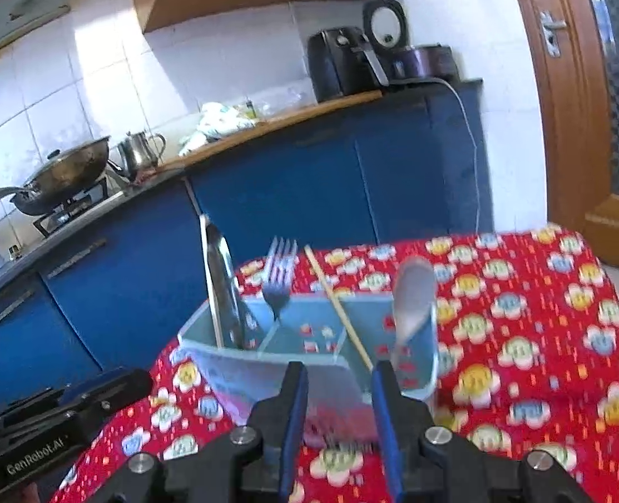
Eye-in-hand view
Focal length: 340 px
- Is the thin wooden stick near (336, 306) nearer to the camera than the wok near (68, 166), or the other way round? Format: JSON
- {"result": "thin wooden stick"}
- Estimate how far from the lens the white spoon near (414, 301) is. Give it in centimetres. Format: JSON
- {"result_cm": 21.3}
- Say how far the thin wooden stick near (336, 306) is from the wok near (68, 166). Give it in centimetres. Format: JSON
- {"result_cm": 77.5}
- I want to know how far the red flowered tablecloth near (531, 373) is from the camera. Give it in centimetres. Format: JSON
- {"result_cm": 23.0}
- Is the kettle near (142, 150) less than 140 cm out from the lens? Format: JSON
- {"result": true}
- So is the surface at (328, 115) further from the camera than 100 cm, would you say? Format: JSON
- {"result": false}
